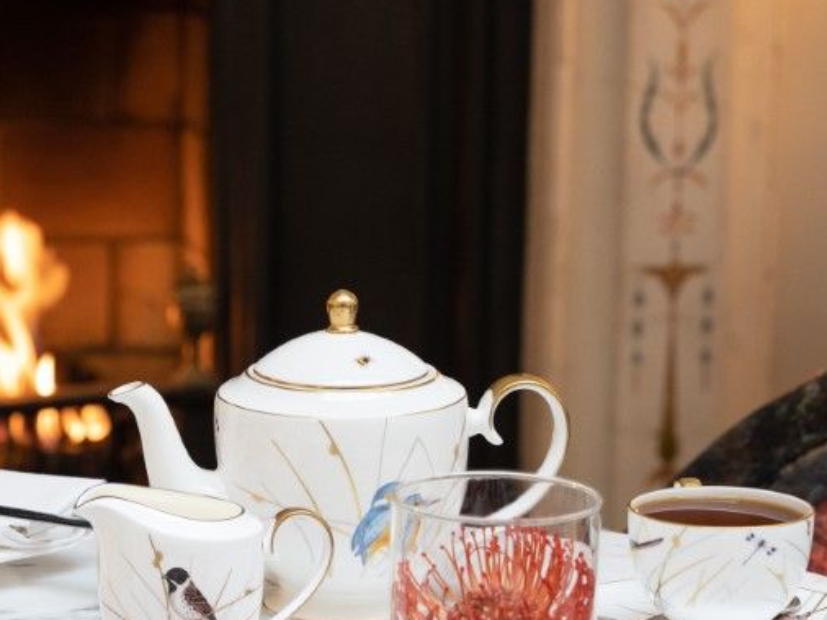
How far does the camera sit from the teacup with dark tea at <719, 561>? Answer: 180.9 centimetres
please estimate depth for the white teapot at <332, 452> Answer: 186.9 centimetres
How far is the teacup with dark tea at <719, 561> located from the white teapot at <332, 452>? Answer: 20.9 centimetres
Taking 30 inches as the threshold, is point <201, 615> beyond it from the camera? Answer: yes
